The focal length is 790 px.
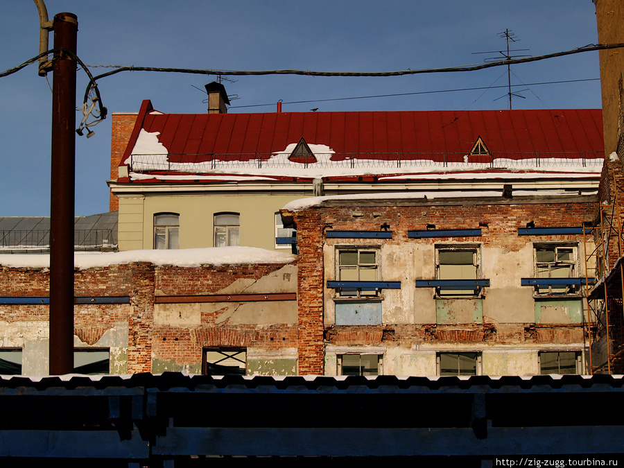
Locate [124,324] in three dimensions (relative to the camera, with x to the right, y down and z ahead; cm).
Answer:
(-447, 215, 1892)

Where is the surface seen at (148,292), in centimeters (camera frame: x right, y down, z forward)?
(-390, 140, 1888)

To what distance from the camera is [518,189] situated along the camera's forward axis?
1119 inches

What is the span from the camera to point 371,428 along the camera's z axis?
9.74 m

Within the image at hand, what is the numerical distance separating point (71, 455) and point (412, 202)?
38.0 feet

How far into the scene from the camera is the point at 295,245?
2267 centimetres

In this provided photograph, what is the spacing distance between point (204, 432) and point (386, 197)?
10.8 m

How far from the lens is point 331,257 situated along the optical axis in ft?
62.6

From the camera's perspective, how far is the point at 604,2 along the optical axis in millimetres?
18625

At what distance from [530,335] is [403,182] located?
11.3 metres

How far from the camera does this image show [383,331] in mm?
18688

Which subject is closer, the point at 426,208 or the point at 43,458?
the point at 43,458

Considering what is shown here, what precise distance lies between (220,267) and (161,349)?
2369 millimetres

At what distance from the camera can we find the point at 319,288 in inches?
736

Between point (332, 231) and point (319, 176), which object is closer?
point (332, 231)

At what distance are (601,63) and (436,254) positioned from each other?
19.9 ft

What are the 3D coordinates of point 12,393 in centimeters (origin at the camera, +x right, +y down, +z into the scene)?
(-350, 186, 927)

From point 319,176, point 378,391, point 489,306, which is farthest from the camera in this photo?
point 319,176

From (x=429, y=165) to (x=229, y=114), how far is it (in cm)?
883

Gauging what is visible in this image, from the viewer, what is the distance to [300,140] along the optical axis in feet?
102

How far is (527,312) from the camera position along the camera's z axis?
18719 millimetres

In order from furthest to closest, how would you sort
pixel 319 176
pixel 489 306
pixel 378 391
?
pixel 319 176 → pixel 489 306 → pixel 378 391

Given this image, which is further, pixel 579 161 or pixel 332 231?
pixel 579 161
